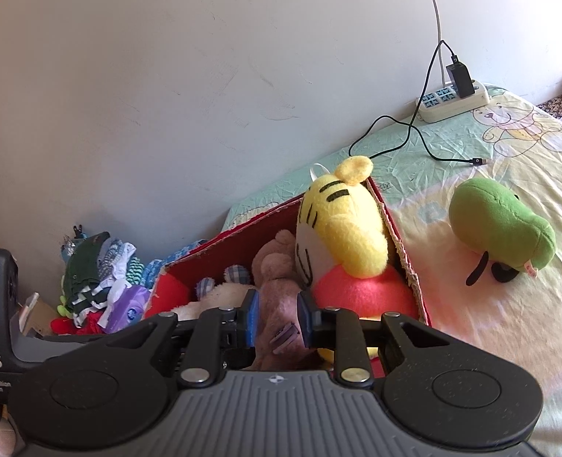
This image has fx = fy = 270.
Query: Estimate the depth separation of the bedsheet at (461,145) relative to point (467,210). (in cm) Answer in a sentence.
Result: The bedsheet at (461,145) sits 15.6 cm further back.
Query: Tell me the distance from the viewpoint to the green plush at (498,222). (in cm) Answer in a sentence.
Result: I'd say 19.1 cm.
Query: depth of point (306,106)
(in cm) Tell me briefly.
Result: 55.6 cm from the camera.
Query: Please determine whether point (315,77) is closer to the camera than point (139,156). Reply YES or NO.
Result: YES.
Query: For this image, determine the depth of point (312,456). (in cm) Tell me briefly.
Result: 3.4 cm.
